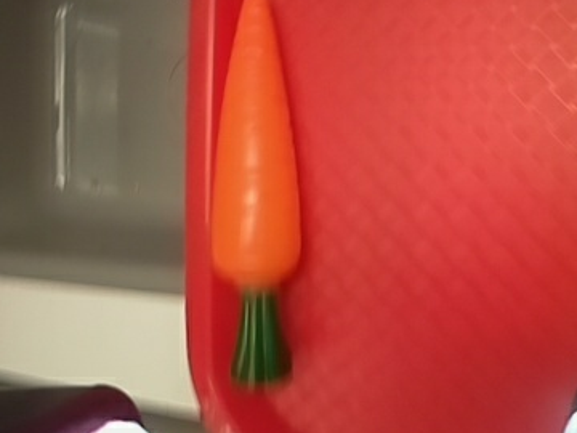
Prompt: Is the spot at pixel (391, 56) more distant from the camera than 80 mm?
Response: yes

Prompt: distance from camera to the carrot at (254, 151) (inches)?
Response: 7.1 in

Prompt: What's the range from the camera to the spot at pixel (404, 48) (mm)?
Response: 178 mm

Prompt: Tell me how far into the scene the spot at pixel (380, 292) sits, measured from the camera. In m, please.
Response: 0.185 m

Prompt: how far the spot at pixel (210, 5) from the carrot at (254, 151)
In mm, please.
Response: 54 mm

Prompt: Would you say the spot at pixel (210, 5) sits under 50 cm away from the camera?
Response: yes

